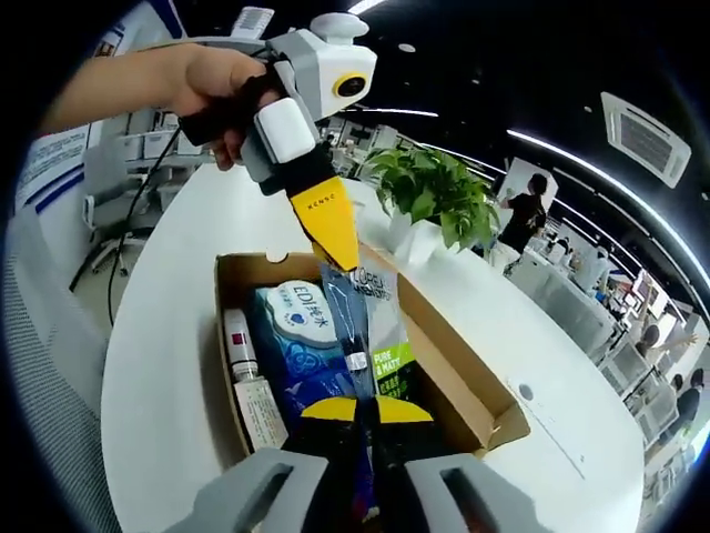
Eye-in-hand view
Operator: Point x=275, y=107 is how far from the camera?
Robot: Estimated at 7.9 centimeters.
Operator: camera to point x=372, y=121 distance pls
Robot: Point x=372, y=121 sits about 534.2 centimeters away.
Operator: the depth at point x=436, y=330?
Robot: It's roughly 34.8 centimeters from the lens.
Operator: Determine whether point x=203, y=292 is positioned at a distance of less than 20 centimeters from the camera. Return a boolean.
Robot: false
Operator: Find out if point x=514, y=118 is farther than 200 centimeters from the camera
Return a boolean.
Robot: true
